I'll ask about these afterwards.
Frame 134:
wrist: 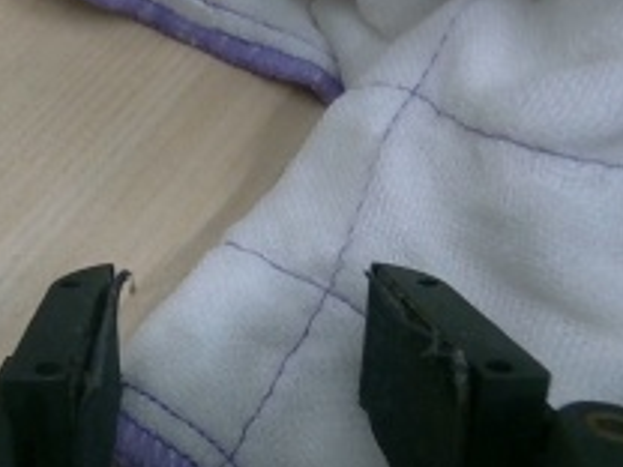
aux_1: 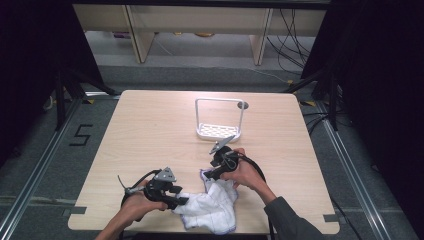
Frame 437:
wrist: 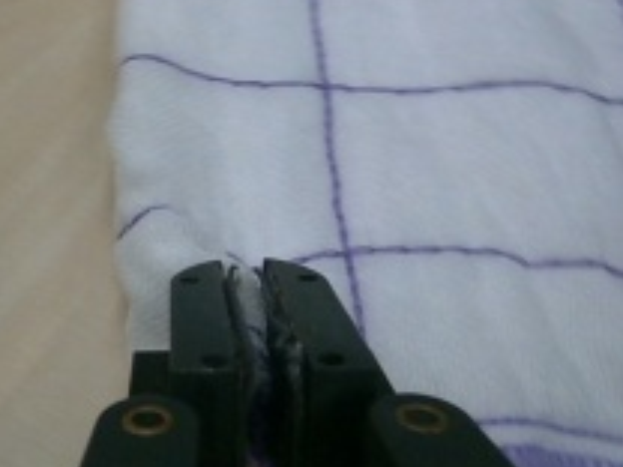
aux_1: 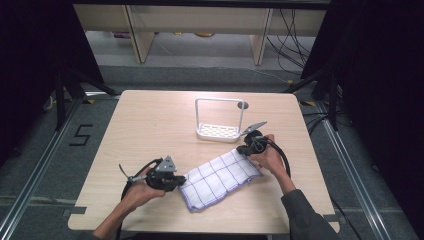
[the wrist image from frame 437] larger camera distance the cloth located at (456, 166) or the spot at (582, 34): the spot at (582, 34)
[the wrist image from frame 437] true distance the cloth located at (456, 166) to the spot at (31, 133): 9.7 cm
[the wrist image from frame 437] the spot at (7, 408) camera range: 11.1 cm
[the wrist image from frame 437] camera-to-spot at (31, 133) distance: 14.2 cm
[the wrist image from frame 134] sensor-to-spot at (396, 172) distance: 11.4 cm
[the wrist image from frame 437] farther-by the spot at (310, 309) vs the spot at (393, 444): 2.3 cm
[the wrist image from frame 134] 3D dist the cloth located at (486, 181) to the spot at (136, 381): 6.4 cm
